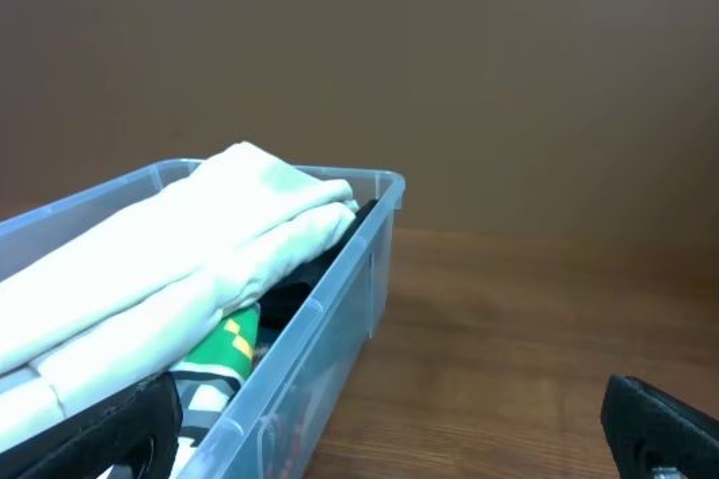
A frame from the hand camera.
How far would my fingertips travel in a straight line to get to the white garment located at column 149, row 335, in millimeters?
201 millimeters
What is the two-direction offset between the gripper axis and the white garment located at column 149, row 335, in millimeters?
left 139 millimeters and down 79 millimeters
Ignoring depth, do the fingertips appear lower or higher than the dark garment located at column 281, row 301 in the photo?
lower
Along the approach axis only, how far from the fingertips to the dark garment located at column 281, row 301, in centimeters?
19.6 centimeters
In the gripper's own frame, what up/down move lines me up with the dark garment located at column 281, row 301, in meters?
down 0.106 meters
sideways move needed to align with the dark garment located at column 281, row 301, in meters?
left 0.089 meters
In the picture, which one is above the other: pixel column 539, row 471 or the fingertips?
the fingertips
